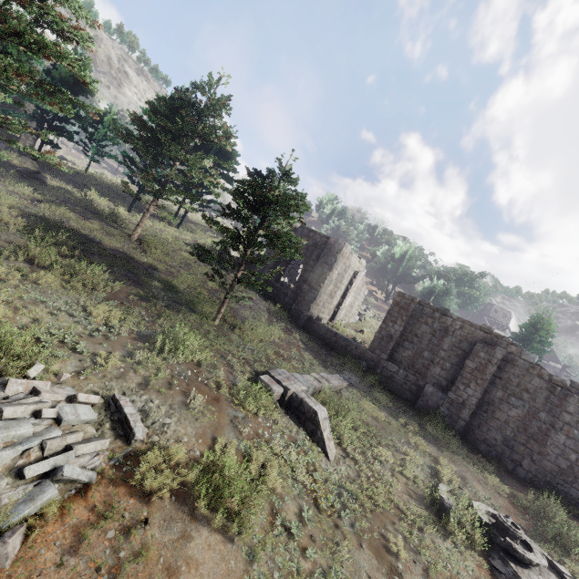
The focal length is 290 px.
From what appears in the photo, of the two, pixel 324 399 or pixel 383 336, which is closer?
pixel 324 399

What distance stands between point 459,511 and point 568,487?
8602 millimetres

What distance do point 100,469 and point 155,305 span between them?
7.56 m

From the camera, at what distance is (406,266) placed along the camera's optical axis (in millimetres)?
56841

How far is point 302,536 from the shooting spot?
238 inches

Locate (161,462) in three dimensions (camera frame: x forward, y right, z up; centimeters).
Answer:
(561, -245, -333)

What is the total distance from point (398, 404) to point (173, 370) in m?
12.7

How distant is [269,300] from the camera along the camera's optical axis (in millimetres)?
21267

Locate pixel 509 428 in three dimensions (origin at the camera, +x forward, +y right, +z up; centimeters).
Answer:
(1458, 1101, -694)

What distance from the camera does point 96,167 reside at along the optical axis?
6707cm

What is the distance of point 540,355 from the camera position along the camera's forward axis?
116ft

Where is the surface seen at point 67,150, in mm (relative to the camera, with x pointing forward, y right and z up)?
(64770, -49259, 30684)

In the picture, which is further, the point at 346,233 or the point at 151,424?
the point at 346,233

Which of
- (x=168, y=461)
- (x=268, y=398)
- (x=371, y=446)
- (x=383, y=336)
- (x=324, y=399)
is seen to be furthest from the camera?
(x=383, y=336)

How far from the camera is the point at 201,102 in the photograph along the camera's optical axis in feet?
53.7

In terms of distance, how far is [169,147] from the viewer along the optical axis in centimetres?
1607

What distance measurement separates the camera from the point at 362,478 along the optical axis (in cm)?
920

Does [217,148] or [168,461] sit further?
[217,148]

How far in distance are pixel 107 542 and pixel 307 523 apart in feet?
13.6

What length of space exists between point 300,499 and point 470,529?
6022 millimetres

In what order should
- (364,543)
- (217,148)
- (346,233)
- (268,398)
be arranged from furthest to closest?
1. (346,233)
2. (217,148)
3. (268,398)
4. (364,543)

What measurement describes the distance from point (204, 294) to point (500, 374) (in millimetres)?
16042

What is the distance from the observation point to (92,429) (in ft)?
18.8
